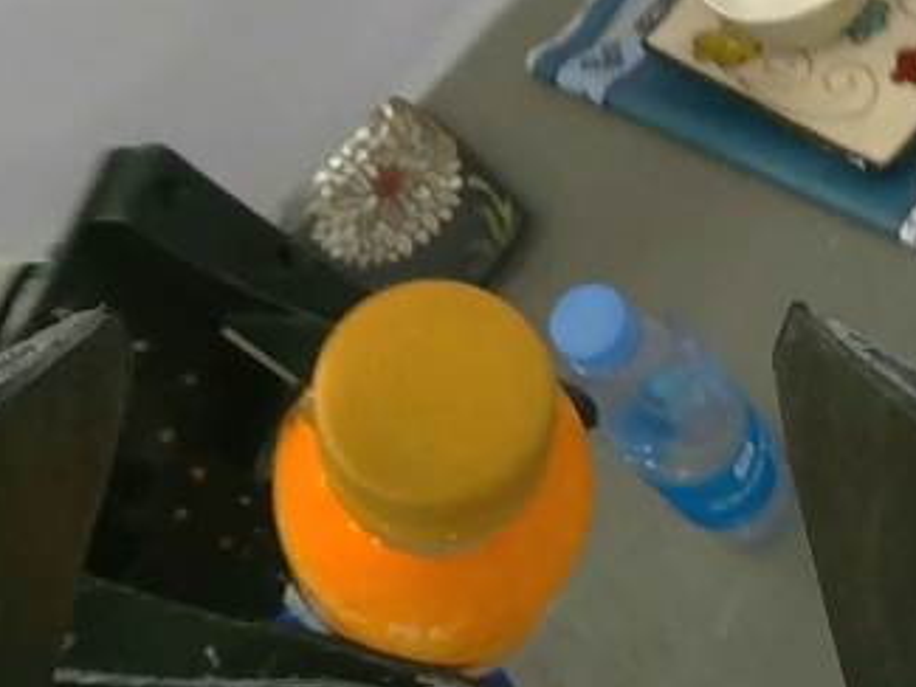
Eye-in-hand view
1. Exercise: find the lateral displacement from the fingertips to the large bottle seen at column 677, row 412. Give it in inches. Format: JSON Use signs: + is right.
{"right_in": 3.5}
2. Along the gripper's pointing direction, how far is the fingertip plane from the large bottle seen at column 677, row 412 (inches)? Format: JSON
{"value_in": 5.8}
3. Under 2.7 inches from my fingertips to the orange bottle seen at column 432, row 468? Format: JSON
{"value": true}
